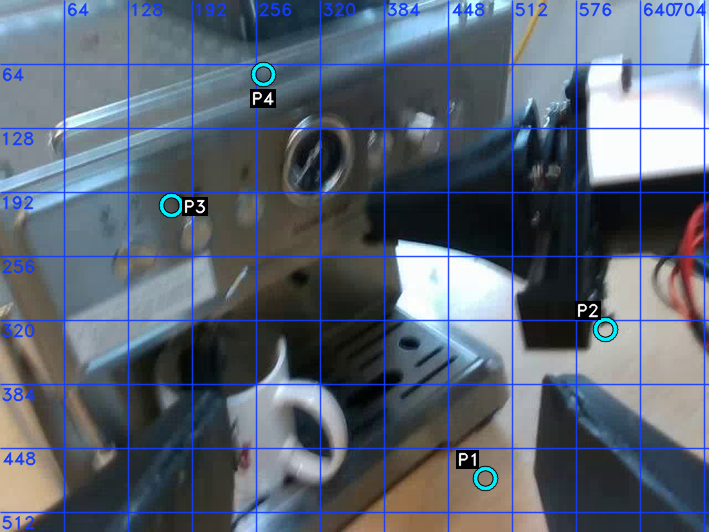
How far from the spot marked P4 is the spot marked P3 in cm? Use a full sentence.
The direct distance between the spot marked P3 and the spot marked P4 works out to 7.9 cm.
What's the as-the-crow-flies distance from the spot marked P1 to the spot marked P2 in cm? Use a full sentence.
The real-world distance between the spot marked P1 and the spot marked P2 is approximately 21.8 cm.
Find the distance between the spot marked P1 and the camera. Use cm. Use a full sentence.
In camera coordinates, the spot marked P1 has a depth of 52.1 cm.
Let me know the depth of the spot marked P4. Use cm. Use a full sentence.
In this image, the depth of the spot marked P4 is roughly 32.0 cm.
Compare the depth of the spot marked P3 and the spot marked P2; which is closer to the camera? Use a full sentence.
Weighing the spot marked P3 against the spot marked P2 for camera distance, the nearer is the spot marked P3.
